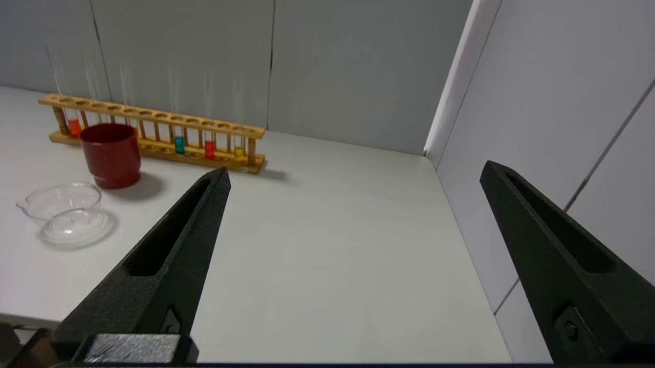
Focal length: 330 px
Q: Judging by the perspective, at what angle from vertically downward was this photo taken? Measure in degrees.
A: 59°
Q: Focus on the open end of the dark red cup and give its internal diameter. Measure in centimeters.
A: 7 cm
